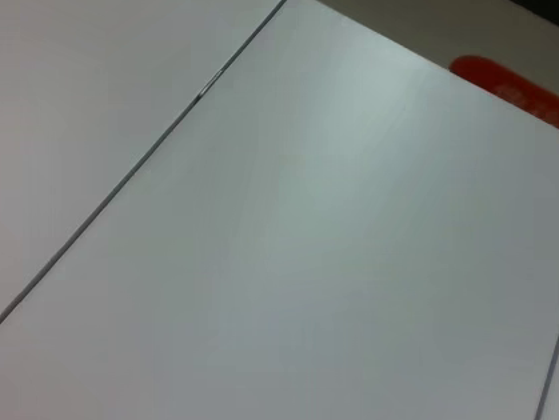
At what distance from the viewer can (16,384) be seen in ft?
1.825

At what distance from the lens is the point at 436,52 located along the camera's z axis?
79.79 inches

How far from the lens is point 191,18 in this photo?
81.1 cm

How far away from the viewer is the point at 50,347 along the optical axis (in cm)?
57.8

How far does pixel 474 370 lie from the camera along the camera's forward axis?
2.197 ft

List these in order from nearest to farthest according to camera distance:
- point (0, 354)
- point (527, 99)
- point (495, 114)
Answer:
point (0, 354) → point (495, 114) → point (527, 99)

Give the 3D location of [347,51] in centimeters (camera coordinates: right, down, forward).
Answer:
(7.1, -16.6, 85.2)

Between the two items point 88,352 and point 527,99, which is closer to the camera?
point 88,352

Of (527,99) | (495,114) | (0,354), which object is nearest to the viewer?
(0,354)

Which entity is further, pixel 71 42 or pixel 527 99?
pixel 527 99

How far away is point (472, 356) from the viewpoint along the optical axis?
26.62 inches

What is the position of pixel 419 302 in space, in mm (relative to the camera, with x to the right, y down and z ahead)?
(119, 79, 693)

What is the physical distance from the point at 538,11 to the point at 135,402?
1.932m

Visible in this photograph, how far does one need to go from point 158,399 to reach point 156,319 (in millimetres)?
64

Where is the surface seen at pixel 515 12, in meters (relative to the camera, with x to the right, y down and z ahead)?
(0.633, -0.530, 2.215)

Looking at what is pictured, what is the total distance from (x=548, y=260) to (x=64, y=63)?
0.479 m

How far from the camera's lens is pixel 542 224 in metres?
0.785

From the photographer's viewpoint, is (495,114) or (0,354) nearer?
(0,354)

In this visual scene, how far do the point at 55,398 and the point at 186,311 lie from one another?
0.385 ft

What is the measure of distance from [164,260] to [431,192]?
0.272m

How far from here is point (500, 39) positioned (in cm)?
212.9

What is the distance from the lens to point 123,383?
57.8 centimetres

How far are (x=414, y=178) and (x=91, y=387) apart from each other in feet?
1.197
